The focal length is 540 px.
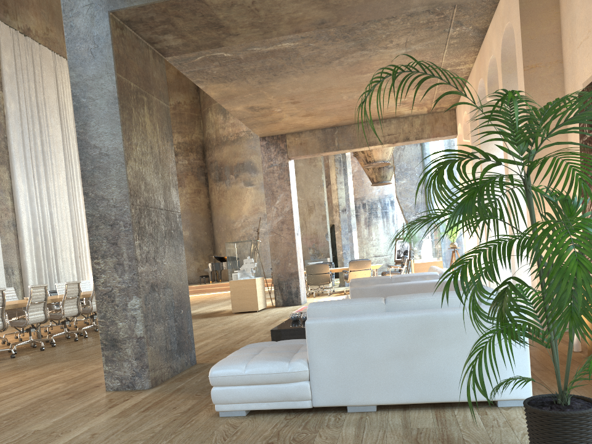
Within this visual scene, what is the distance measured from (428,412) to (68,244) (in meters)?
17.0

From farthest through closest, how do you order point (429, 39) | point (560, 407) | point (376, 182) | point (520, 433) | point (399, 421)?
1. point (376, 182)
2. point (429, 39)
3. point (399, 421)
4. point (520, 433)
5. point (560, 407)

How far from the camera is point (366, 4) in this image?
5.23 m

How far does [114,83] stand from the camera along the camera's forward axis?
4.83 meters

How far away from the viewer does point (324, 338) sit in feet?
11.2

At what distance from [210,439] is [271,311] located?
819 cm

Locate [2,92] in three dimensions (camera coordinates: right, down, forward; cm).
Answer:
(-852, -370, 1622)

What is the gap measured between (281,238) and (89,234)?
7691 mm

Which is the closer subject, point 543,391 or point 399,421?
point 399,421

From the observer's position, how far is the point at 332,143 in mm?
12250

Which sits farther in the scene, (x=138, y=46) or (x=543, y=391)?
(x=138, y=46)

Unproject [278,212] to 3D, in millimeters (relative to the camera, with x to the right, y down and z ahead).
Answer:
(-392, -206, 12398)

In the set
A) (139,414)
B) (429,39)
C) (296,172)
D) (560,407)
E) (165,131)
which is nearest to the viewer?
(560,407)

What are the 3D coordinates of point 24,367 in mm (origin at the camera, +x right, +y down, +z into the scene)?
(-3390, 1808, 6541)

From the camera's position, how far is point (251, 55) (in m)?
7.77

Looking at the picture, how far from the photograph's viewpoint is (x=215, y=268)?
81.6 ft

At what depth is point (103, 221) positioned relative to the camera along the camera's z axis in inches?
189

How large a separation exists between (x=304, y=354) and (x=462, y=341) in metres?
1.04

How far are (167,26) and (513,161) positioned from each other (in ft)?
12.6

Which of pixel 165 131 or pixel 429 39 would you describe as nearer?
pixel 165 131

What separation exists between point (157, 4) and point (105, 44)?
565mm

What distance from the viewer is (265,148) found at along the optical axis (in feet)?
41.1

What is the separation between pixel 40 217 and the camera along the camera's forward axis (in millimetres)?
16654
